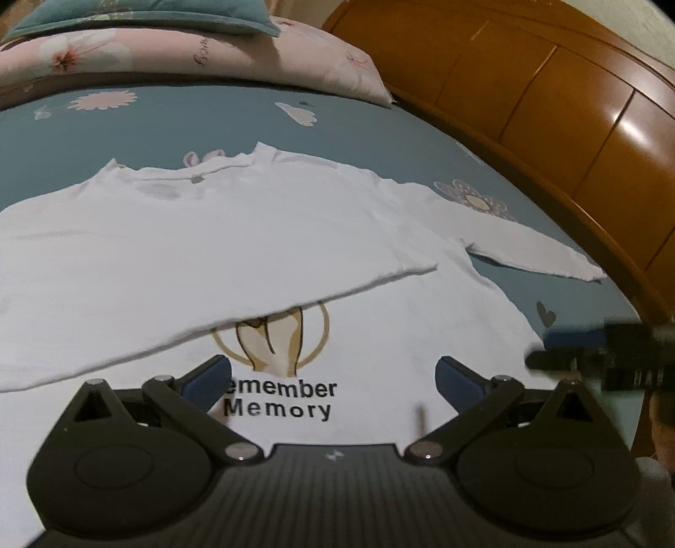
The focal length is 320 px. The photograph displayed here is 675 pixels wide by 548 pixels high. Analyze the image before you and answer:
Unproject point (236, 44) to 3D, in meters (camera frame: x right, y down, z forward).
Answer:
(-0.225, -0.551, 0.537)

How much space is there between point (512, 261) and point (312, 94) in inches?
25.62

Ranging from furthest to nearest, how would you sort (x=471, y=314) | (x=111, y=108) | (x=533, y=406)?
1. (x=111, y=108)
2. (x=471, y=314)
3. (x=533, y=406)

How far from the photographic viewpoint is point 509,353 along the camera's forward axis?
0.775 ft

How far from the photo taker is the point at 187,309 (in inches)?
6.88

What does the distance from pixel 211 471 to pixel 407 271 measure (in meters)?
0.23

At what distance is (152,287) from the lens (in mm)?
177

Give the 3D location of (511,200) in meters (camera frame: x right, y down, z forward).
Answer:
(0.372, -0.180, 0.572)

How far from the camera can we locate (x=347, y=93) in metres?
0.77

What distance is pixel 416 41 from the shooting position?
2.715 ft

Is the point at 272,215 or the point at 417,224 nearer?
the point at 272,215

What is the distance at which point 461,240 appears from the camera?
1.092 feet

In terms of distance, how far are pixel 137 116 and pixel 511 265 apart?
22.63 inches

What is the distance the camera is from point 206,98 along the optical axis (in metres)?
0.48

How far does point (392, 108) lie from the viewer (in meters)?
0.86

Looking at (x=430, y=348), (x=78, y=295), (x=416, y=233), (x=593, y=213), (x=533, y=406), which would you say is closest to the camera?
(x=533, y=406)

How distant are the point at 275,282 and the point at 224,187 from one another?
13.2 cm

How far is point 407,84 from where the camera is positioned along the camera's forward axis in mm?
895

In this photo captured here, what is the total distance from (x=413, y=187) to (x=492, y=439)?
1.302 ft

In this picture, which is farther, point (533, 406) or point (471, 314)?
point (471, 314)

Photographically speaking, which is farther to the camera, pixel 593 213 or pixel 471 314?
pixel 593 213

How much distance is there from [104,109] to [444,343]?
0.60m

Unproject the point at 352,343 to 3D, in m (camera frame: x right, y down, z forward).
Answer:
(0.011, 0.037, 0.198)
